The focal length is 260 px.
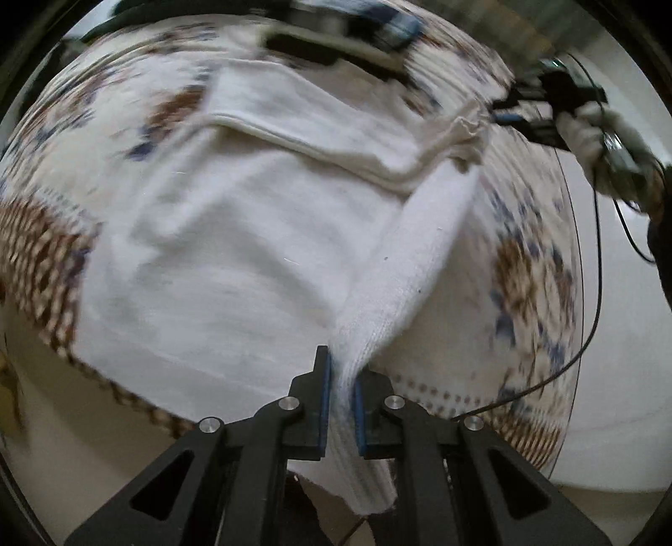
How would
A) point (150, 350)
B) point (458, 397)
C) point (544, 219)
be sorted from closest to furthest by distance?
point (150, 350), point (458, 397), point (544, 219)

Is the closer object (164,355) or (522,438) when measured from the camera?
(164,355)

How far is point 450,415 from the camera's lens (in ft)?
1.058

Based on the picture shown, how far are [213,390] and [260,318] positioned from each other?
10.0cm

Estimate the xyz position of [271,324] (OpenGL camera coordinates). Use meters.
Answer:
(-0.068, -0.045, -0.282)

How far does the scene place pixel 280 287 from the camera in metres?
0.292

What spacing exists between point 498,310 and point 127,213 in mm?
606

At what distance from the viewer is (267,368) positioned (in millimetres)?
269

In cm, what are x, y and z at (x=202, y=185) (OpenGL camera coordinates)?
(-17.5, 13.6, -29.7)

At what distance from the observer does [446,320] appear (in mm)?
342

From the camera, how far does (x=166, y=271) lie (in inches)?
10.23

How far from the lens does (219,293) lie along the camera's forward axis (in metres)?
0.272

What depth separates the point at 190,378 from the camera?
0.240m

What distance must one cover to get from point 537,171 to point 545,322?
1.611ft

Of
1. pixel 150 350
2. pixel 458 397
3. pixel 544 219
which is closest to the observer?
pixel 150 350

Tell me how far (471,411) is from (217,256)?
44.2 centimetres

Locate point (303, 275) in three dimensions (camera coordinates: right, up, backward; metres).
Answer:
(-0.033, 0.011, -0.301)

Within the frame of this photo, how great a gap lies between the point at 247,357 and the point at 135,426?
732 mm

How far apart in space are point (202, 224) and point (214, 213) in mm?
21

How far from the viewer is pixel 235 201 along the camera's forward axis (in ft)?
1.003

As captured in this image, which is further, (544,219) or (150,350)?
(544,219)

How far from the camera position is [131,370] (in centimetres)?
22.1
